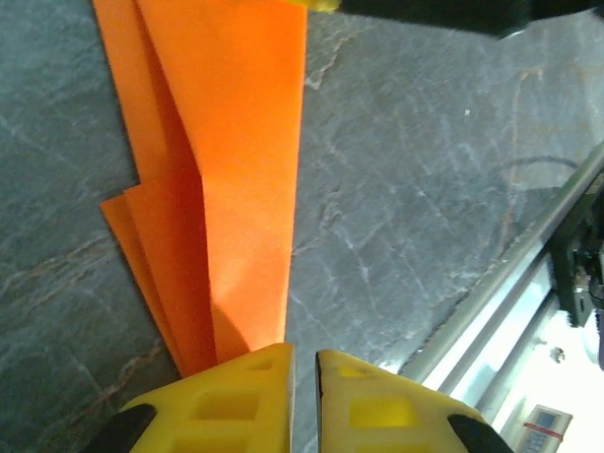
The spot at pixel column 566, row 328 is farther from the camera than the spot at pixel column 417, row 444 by 210 mm.
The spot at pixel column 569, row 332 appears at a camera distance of 271 mm.
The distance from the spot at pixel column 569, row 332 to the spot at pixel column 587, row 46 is 212 mm.
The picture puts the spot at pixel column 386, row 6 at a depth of 75 mm.
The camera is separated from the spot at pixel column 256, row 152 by 98 mm.
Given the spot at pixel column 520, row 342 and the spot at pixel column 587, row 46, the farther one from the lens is the spot at pixel column 587, row 46.
